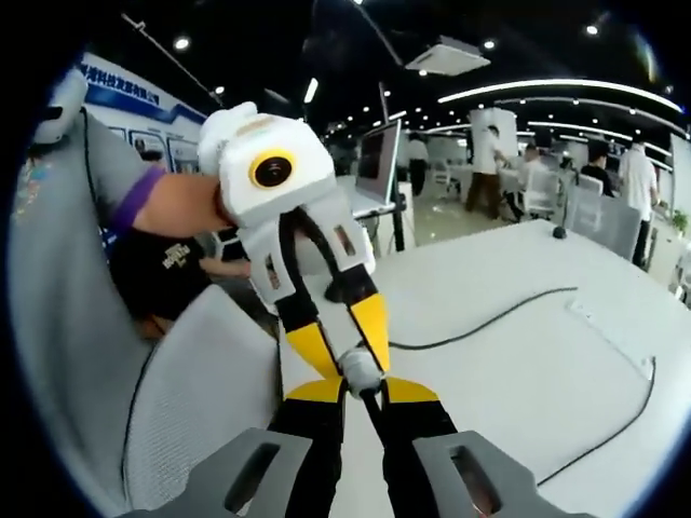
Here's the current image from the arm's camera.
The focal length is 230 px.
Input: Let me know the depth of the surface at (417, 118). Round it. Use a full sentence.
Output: The surface at (417, 118) sits 4.6 m from the camera.
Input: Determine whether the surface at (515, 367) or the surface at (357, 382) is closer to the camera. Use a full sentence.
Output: Of the surface at (515, 367) and the surface at (357, 382), nearest the camera position is the surface at (357, 382).
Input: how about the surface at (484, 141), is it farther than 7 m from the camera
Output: No
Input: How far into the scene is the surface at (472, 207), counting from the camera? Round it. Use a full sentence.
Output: Looking through the camera, the surface at (472, 207) is about 3.5 m away.
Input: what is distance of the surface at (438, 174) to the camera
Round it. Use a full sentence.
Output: The distance between the camera and the surface at (438, 174) comes out to 4.4 m.
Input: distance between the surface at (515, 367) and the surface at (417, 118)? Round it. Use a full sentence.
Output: A straight line from the surface at (515, 367) to the surface at (417, 118) would be 6.0 m long.
